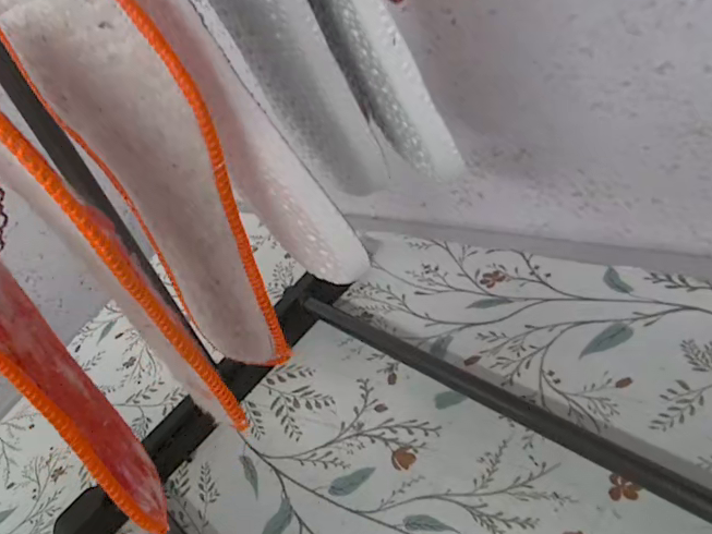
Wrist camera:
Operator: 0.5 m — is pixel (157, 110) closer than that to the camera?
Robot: yes
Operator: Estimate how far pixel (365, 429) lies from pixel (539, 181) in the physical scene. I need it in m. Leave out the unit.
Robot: 0.211
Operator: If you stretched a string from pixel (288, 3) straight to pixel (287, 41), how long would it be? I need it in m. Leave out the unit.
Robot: 0.016
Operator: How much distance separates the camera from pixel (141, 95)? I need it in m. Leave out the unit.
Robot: 0.292
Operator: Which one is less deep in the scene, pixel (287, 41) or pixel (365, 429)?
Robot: pixel (287, 41)
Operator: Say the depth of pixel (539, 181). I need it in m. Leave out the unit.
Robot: 0.570
